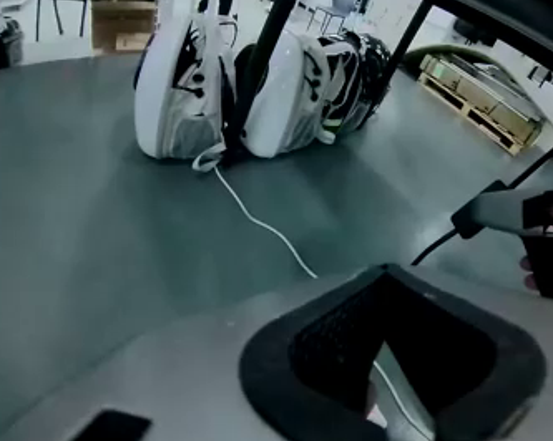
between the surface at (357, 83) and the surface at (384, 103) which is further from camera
surface at (384, 103)
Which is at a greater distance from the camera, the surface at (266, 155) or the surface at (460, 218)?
surface at (266, 155)
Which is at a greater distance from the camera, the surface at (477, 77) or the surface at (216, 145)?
surface at (477, 77)
